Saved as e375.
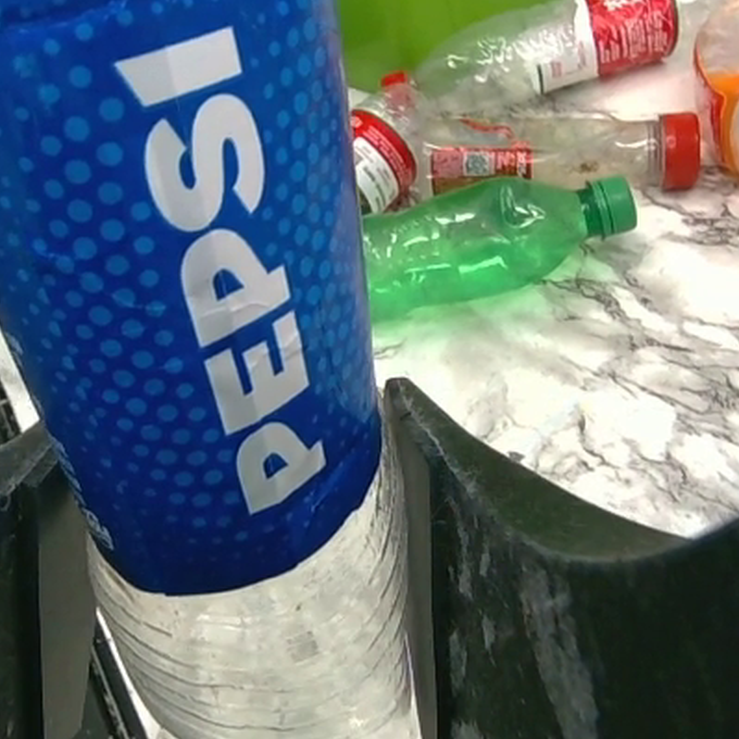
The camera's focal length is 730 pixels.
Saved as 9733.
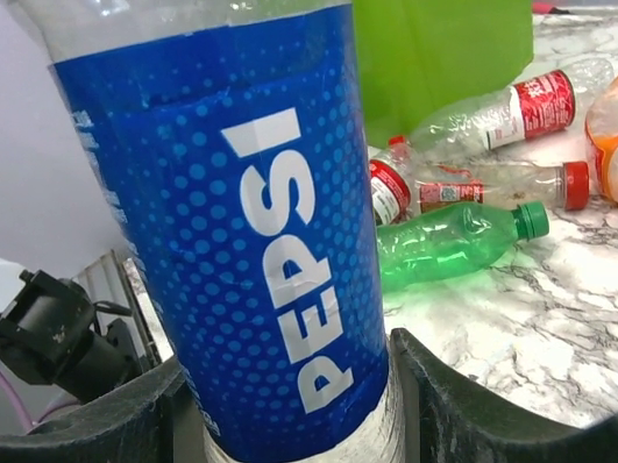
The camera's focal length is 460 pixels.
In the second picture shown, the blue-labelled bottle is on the left.
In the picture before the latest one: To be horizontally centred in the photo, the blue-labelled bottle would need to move right.
